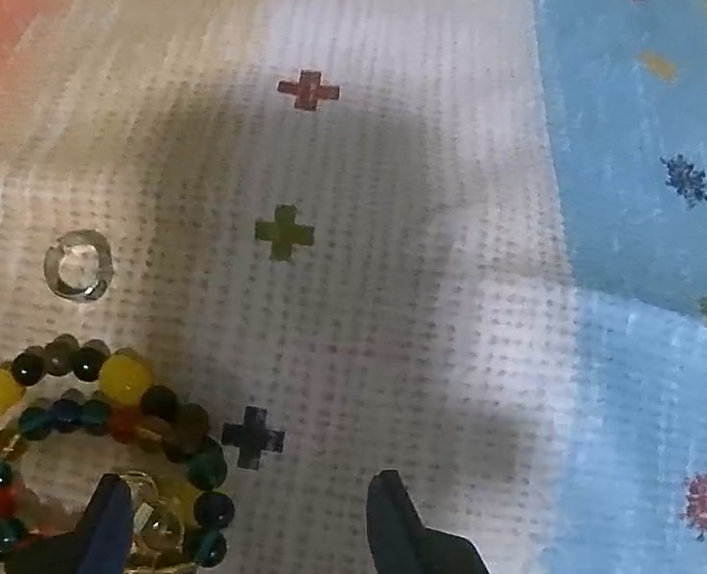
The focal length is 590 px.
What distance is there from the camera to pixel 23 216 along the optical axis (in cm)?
16.0

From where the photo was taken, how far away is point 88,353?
14.6 cm

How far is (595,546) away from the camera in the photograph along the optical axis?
0.142 meters

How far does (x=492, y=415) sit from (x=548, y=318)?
34 mm

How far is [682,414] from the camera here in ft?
0.523

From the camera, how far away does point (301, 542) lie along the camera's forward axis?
136mm

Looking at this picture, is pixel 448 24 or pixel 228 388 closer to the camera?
pixel 228 388

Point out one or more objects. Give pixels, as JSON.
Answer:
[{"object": "small clear ring", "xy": [79, 265]}]

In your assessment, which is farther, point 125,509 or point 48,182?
point 48,182

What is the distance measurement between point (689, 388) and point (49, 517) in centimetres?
19.1

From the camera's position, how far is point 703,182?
19.7 cm

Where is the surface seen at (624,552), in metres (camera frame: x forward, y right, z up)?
(0.142, 0.080, -0.072)

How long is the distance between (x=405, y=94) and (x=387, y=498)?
13.6 centimetres

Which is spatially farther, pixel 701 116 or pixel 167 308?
pixel 701 116

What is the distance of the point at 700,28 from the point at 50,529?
0.346 meters

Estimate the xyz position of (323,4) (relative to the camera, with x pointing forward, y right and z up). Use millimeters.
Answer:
(206, -8, 108)

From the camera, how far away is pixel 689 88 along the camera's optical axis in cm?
21.9

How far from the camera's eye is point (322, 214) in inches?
6.66
